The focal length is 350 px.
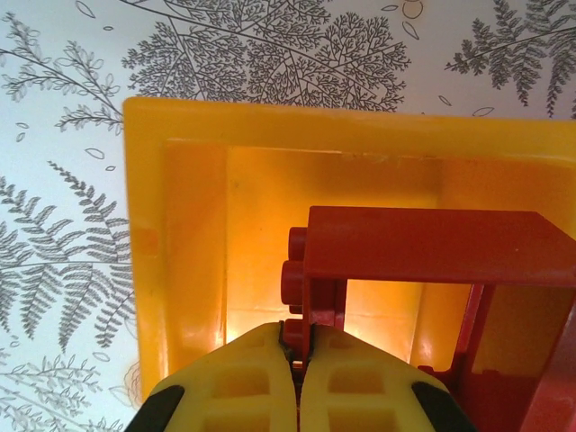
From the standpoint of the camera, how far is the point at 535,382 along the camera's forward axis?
3.20 inches

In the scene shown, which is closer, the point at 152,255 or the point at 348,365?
the point at 348,365

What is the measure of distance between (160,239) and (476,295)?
95mm

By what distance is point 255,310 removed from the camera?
0.177m

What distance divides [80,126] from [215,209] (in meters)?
0.074

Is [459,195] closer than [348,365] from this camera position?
No

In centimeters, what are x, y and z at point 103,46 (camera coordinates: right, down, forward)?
(-8.0, -7.3, 14.8)

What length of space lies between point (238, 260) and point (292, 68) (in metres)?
0.091

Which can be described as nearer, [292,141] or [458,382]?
[292,141]

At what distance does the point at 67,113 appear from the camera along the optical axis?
0.156m

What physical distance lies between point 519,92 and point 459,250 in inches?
4.51

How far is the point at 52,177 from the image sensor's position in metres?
0.163

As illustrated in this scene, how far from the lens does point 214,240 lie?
151 millimetres

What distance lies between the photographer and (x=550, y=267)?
0.071 metres

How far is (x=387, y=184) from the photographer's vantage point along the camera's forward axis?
16.0 centimetres

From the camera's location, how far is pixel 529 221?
0.295 ft

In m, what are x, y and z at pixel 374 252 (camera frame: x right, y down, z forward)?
(0.019, 0.008, 0.078)
